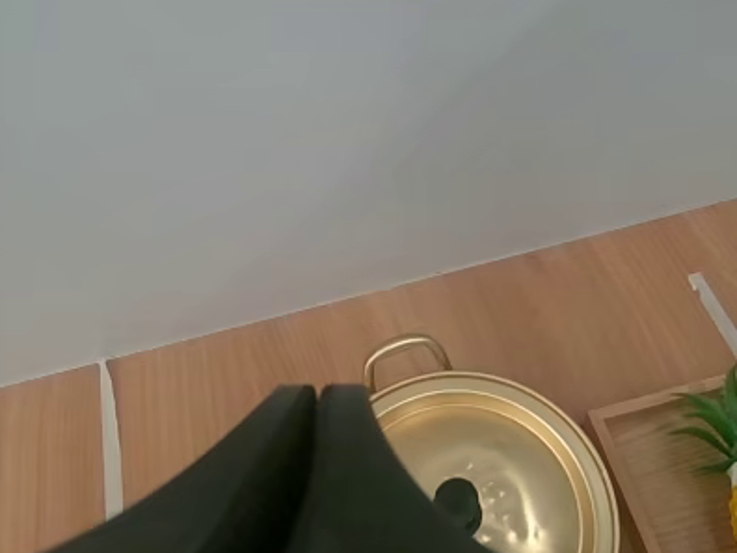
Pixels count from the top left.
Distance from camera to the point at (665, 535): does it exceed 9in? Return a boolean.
true
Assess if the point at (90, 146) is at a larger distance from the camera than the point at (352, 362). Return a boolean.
false
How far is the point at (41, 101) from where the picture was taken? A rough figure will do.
14in
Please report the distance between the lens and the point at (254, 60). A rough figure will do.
15in
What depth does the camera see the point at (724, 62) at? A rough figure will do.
18in
